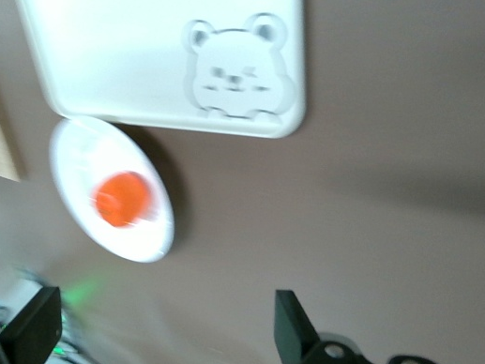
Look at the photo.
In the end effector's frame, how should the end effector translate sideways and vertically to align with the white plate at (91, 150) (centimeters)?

13.3 left, then 4.0 up

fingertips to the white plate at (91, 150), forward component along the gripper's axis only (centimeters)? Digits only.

36.1

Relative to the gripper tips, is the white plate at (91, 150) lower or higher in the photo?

higher

